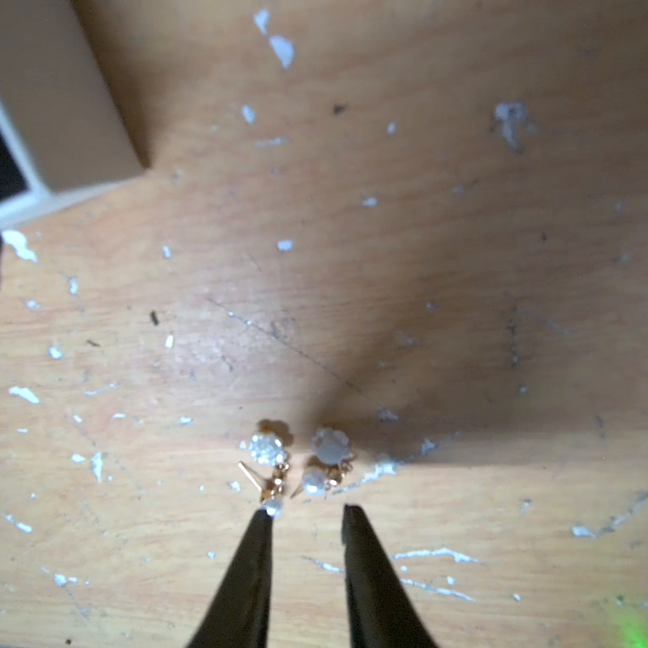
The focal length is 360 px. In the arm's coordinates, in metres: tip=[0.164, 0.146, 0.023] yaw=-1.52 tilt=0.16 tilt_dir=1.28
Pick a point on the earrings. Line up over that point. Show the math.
Earrings: pixel (268, 449)
Where the gripper would land: (305, 479)
Gap right in the picture ≈ -0.012 m
Gap up in the picture ≈ 0.010 m
Picture right, in the arm's axes = (cos(yaw), sin(yaw)) = (cos(-1.52), sin(-1.52)) = (0.051, -0.999)
Picture up, in the arm's axes = (-sin(yaw), cos(yaw)) = (0.999, 0.051)
Move = gap right × picture right + gap up × picture up = -0.012 × (0.051, -0.999) + 0.010 × (0.999, 0.051) = (0.009, 0.012) m
Goal = tip + move = (0.164, 0.146) + (0.009, 0.012) = (0.173, 0.158) m
Length of the move = √(0.009² + 0.012²) = 0.015 m
Lined up to begin with (within 0.02 m)? 0.015 < 0.02, so yes
